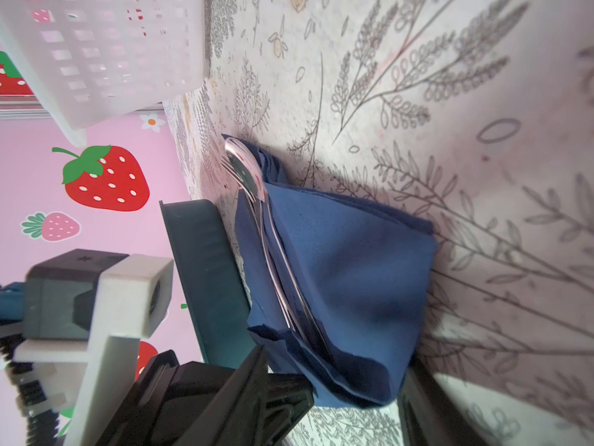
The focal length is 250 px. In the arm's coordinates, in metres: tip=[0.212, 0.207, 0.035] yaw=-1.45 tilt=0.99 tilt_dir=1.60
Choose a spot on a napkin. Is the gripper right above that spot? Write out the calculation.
Napkin: pixel (352, 281)
Spot straight below the gripper: (362, 340)
Gap right in the picture ≈ -0.007 m
Gap up in the picture ≈ 0.023 m
Picture right, in the arm's axes = (cos(yaw), sin(yaw)) = (cos(-1.45), sin(-1.45)) = (0.121, -0.993)
Picture up, in the arm's axes = (-sin(yaw), cos(yaw)) = (0.993, 0.121)
Move = gap right × picture right + gap up × picture up = -0.007 × (0.121, -0.993) + 0.023 × (0.993, 0.121) = (0.022, 0.010) m
Target = tip + move = (0.212, 0.207) + (0.022, 0.010) = (0.234, 0.217) m
Distance to move = √(0.022² + 0.010²) = 0.024 m
Lined up (within 0.02 m)? 0.024 ≥ 0.02, so no
